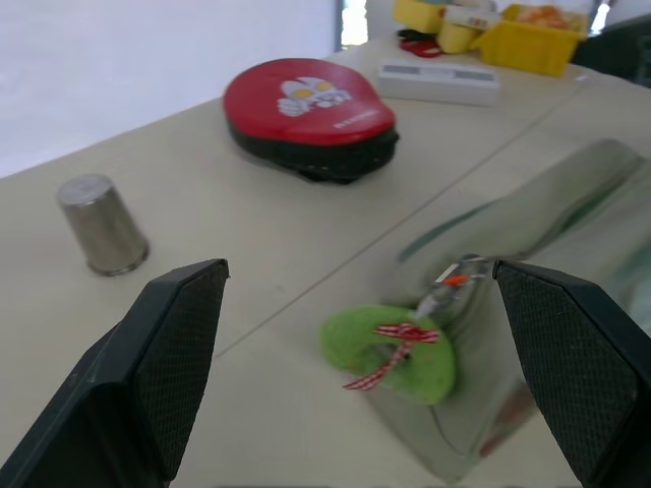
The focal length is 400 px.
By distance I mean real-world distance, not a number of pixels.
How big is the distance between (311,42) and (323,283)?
807mm

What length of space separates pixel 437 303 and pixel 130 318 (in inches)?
6.58

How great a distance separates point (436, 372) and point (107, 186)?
0.31 metres

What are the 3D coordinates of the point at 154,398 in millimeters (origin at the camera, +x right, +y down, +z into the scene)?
(-27, 24, 63)

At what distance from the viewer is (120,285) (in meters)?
0.38

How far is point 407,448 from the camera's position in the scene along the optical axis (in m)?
0.27

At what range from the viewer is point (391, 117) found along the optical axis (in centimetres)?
46.2

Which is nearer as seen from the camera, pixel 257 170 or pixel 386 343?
pixel 386 343

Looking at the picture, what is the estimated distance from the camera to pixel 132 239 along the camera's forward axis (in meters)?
0.39

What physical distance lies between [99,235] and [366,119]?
30.1 cm

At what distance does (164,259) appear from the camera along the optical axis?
403mm

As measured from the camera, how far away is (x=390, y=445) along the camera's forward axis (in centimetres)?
27.3

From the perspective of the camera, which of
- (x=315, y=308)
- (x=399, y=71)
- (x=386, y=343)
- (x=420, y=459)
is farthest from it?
(x=399, y=71)

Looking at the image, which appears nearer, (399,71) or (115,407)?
(115,407)

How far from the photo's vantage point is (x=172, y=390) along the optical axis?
69 mm

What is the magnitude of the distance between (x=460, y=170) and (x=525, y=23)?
38.0 cm

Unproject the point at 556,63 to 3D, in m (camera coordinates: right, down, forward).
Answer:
(0.409, -0.325, 0.702)

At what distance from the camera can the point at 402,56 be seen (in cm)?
76.2

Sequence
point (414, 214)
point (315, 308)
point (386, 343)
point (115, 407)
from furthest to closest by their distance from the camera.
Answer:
point (414, 214)
point (315, 308)
point (386, 343)
point (115, 407)

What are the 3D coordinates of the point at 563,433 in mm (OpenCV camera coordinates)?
(44, 34, 73)

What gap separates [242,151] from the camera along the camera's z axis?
534 mm

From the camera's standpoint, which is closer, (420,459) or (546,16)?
(420,459)

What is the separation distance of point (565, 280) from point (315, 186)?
0.42 metres
